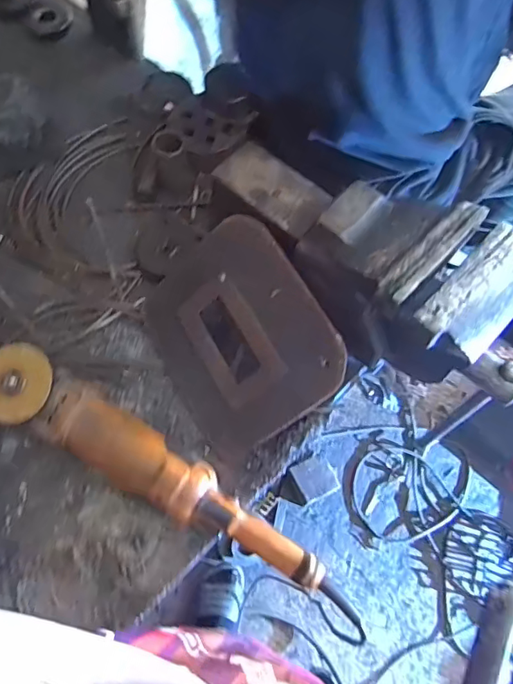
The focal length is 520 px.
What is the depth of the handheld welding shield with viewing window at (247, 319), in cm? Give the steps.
Edges: (182, 253), (296, 421)
Real size ≈ 22.1 cm
Size in pixels = √((296 - 182)² + (421 - 253)²) = 203 px
Distance = focal length × real size / size in pixels = 520 × 22.1 / 203 = 56.6 cm
